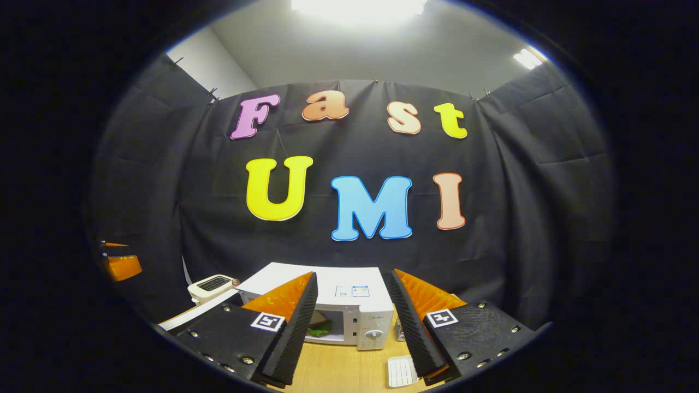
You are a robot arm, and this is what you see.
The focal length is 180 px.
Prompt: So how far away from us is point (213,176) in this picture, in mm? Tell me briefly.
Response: Measured from the camera, point (213,176) is 650 mm away.

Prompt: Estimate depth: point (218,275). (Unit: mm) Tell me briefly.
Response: The range from the camera to point (218,275) is 493 mm.

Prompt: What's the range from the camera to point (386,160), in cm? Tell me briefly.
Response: Point (386,160) sits 75.5 cm from the camera.

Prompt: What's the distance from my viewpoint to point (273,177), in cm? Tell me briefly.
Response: In camera coordinates, point (273,177) has a depth of 69.9 cm.

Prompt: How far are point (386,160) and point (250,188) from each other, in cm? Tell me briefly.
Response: Point (250,188) lies at a distance from point (386,160) of about 62.7 cm.

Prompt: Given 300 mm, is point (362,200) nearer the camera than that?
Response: no

